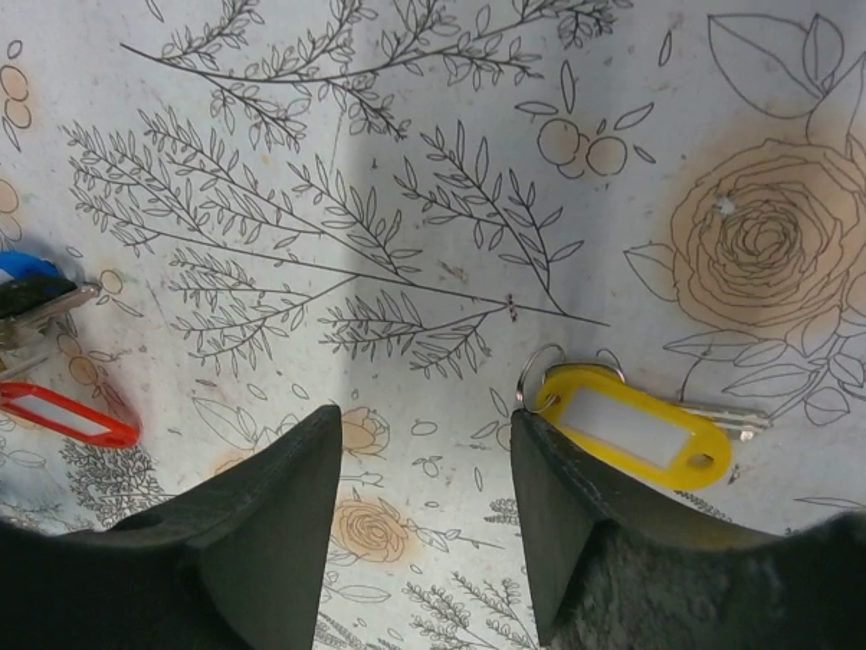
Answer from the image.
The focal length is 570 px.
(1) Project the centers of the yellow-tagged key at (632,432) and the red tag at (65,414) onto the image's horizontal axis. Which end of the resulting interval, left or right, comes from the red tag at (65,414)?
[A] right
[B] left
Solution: B
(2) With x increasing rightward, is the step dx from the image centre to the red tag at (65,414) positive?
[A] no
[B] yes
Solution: A
